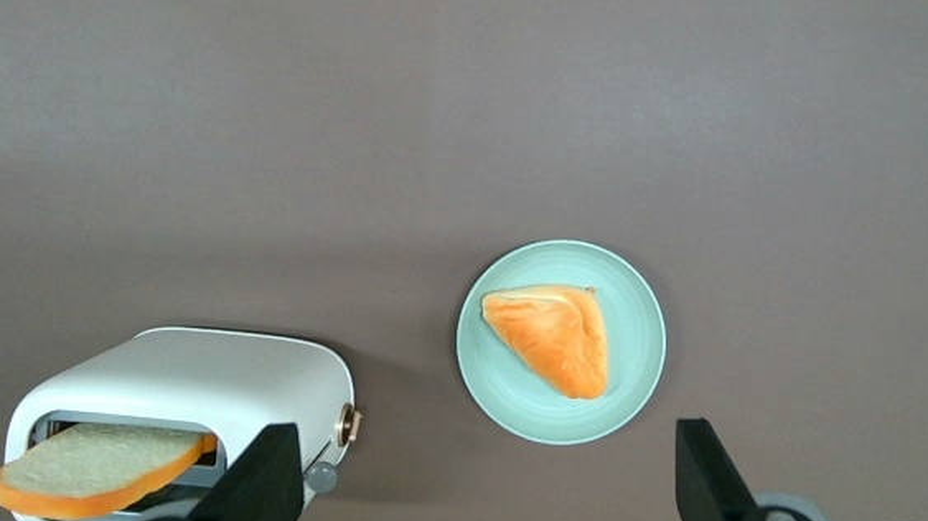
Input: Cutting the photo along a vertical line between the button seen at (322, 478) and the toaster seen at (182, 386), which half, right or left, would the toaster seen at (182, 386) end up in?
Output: left
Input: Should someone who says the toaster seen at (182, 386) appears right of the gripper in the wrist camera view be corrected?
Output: yes
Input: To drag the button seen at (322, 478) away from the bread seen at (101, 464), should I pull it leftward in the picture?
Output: no
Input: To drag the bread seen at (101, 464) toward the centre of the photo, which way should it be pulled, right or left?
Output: right
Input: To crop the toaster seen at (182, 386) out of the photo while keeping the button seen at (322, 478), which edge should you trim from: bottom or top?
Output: top
